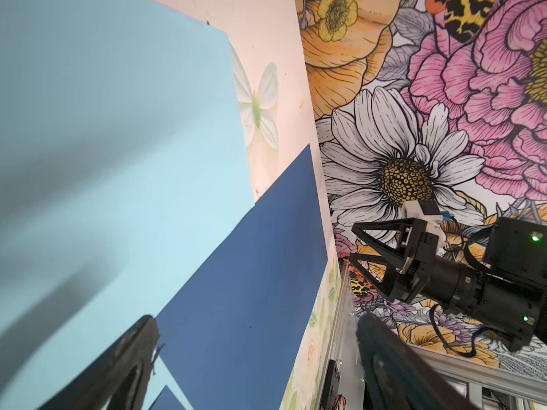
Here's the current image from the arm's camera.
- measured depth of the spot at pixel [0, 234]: 73 millimeters
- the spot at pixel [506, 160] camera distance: 359 millimeters
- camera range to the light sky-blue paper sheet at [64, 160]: 88 millimeters
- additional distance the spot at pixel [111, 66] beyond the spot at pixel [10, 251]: 27 millimeters
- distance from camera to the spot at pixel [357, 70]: 364 millimeters
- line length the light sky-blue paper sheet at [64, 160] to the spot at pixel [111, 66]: 47 millimeters
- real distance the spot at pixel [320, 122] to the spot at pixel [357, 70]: 96 millimeters
